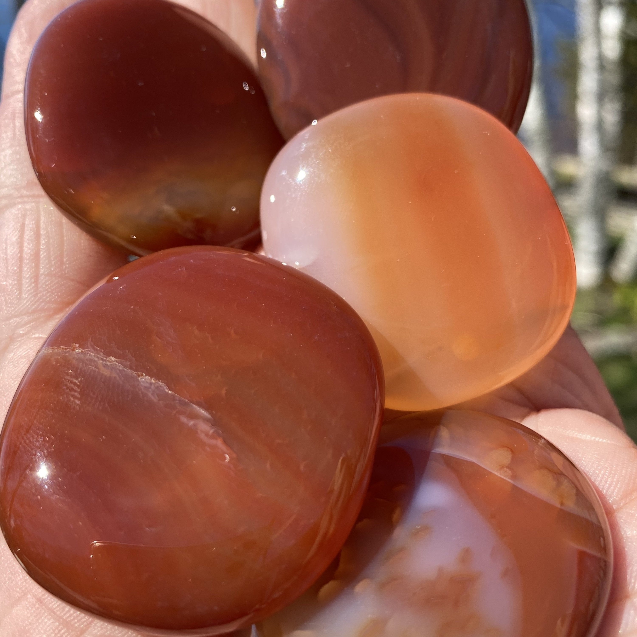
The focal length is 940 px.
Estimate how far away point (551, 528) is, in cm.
11.6
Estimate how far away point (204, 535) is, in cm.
10.8
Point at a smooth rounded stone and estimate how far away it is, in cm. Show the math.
Pixel: (427, 242)
Edge pixels: (320, 122), (536, 362)
Span in pixels = √((536 - 320)² + (362 - 122)²) = 323 px
Real span ≈ 4.4 cm
Distance from the camera = focal length × real span / span in pixels = 940 × 4.4 / 323 = 12.8 cm
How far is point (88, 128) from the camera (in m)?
0.133
